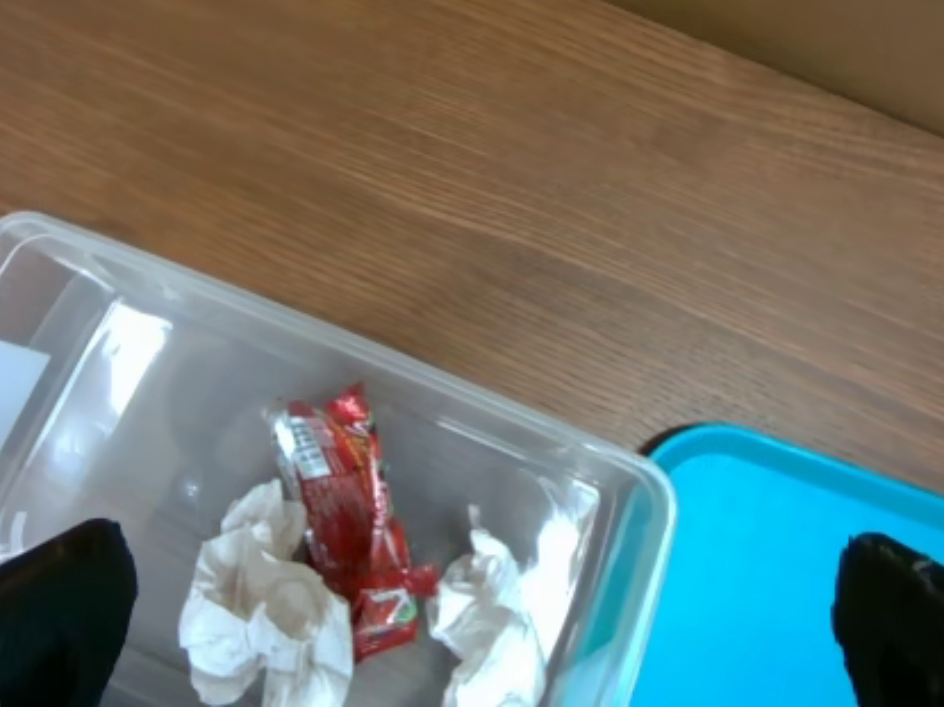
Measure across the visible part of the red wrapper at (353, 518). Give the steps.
Actual size ≈ 12.2 cm
Opposite edges: (306, 402), (404, 642)
Size in pixels = √((404 − 306)² + (642 − 402)²) = 259 px
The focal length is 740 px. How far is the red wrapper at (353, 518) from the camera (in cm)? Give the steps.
Distance = focal length × actual size / size in pixels = 740 × 12.2 / 259 = 34.9 cm
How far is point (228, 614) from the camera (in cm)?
30.3
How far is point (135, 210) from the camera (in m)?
0.433
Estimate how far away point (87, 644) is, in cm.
8.5
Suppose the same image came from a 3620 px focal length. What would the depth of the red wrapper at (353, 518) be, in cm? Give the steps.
Distance = focal length × actual size / size in pixels = 3620 × 12.2 / 259 = 170.5 cm
